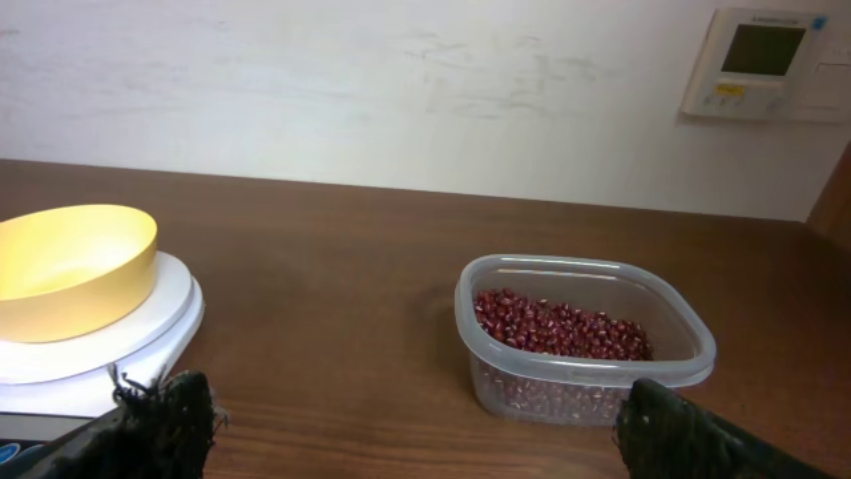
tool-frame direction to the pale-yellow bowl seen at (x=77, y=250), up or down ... Down.
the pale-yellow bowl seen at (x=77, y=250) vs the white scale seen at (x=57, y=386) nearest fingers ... The white scale.
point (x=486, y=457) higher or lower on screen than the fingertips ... Lower.
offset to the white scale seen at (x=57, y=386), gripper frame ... 225 mm to the left / 121 mm down / 128 mm forward.
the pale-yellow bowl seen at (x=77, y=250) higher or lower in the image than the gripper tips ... Higher.
